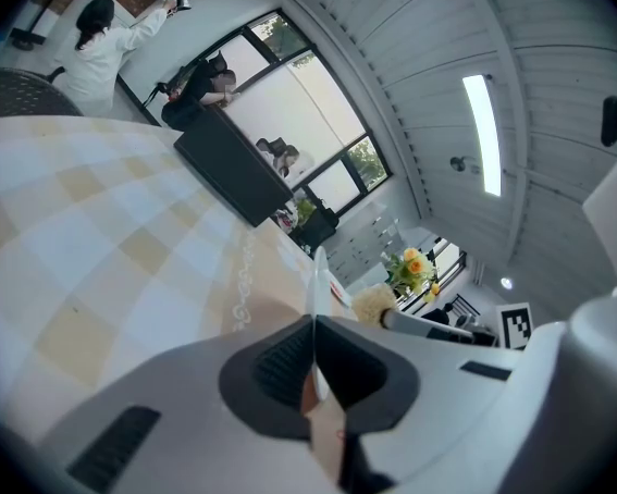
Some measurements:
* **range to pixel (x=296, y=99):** 1.93 metres
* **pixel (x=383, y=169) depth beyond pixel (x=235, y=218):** 2.44 metres
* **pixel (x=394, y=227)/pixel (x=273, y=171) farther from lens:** pixel (x=394, y=227)
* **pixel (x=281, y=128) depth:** 2.10 metres
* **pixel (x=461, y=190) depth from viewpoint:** 1.86 metres
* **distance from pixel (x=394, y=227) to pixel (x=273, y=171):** 2.61 metres
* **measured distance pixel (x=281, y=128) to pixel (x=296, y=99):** 0.53 metres
